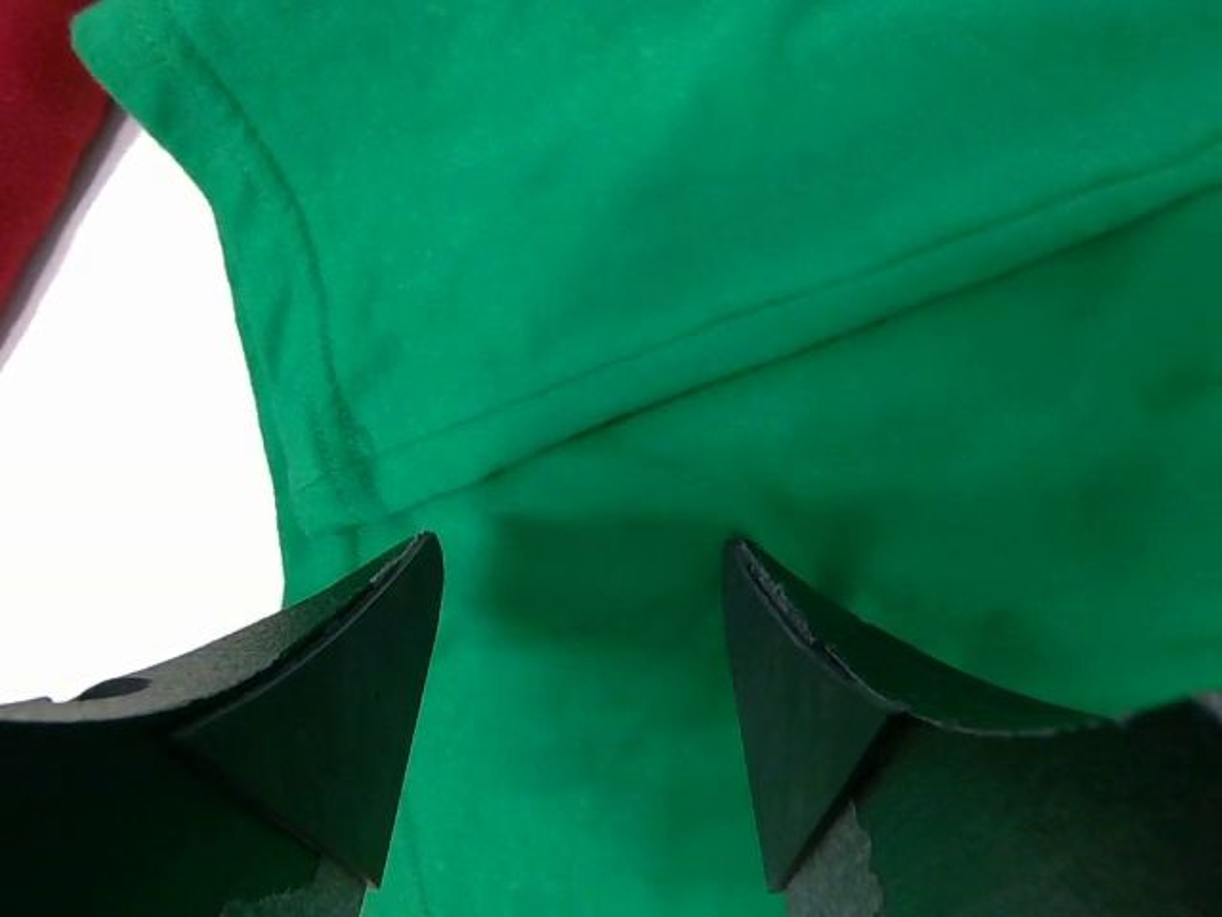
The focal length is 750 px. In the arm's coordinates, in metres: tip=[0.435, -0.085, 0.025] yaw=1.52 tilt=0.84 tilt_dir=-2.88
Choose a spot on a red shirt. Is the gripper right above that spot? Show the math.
Red shirt: at (39, 136)
Going straight down, the gripper lands at: (588, 547)
Offset right in the picture: about -0.132 m
Offset up in the picture: about 0.090 m
Picture right, in the arm's axes = (cos(yaw), sin(yaw)) = (cos(1.52), sin(1.52)) = (0.051, 0.999)
Picture up, in the arm's axes = (-sin(yaw), cos(yaw)) = (-0.999, 0.051)
Move = offset right * picture right + offset up * picture up = -0.132 * (0.051, 0.999) + 0.090 * (-0.999, 0.051) = (-0.097, -0.127) m
Target = tip + move = (0.435, -0.085) + (-0.097, -0.127) = (0.338, -0.212) m
Length of the move = sqrt((-0.097)^2 + (-0.127)^2) = 0.160 m
Lined up (within 0.02 m)? 0.160 >= 0.02, so no
